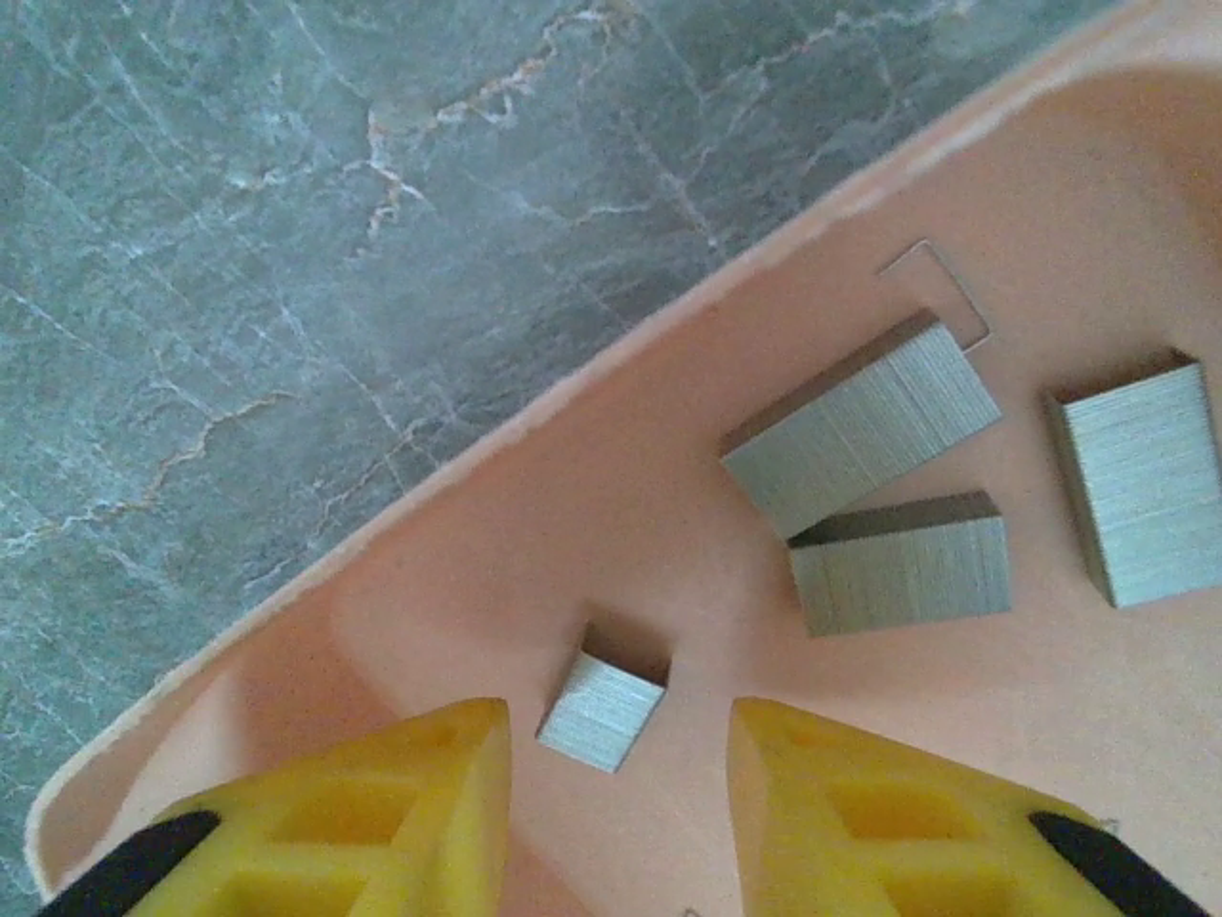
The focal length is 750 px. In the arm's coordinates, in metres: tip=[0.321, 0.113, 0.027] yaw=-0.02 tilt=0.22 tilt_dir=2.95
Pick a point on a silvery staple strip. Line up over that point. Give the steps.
Silvery staple strip: at (1135, 444)
Going straight down, the gripper lands at: (629, 707)
Offset right in the picture ≈ 0.050 m
Offset up in the picture ≈ 0.041 m
Picture right, in the arm's axes = (cos(yaw), sin(yaw)) = (cos(-0.02), sin(-0.02)) = (1.000, -0.020)
Picture up, in the arm's axes = (-sin(yaw), cos(yaw)) = (0.020, 1.000)
Move = offset right × picture right + offset up × picture up = 0.050 × (1.000, -0.020) + 0.041 × (0.020, 1.000) = (0.051, 0.040) m
Goal = tip + move = (0.321, 0.113) + (0.051, 0.040) = (0.372, 0.153) m
Distance to move = √(0.051² + 0.040²) = 0.065 m
Lined up to begin with (within 0.02 m)? 0.065 ≥ 0.02, so no
